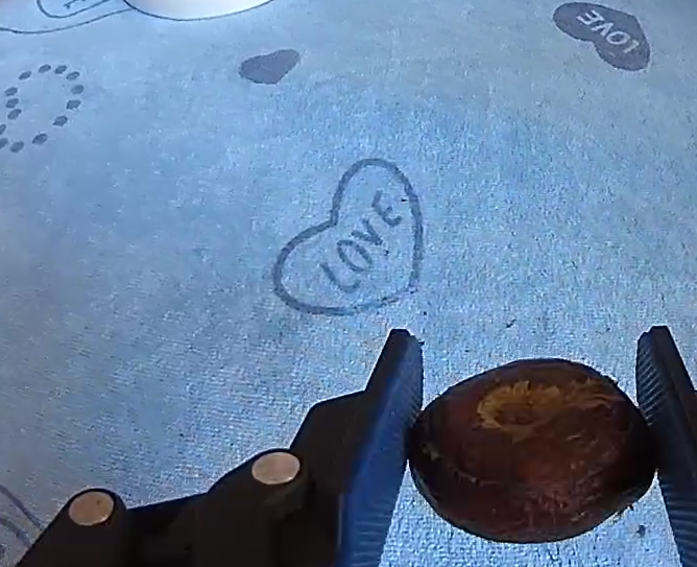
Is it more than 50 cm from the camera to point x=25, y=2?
no
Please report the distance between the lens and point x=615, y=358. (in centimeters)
23.3
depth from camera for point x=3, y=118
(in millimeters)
299
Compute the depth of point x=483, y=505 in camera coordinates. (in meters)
0.097
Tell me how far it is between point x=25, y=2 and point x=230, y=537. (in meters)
0.412
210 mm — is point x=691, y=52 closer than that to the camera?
no
